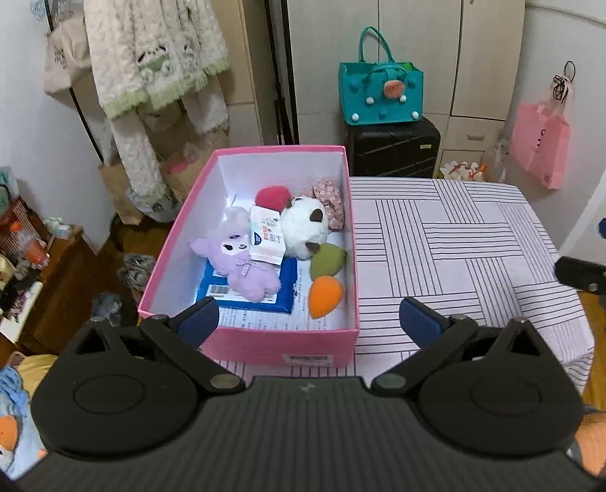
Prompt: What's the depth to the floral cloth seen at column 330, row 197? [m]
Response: The camera is 0.398 meters from the floral cloth seen at column 330, row 197.

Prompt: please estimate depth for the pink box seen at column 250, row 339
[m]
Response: Somewhere near 0.231 meters.

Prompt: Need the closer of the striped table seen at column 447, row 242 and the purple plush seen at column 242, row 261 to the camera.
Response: The purple plush.

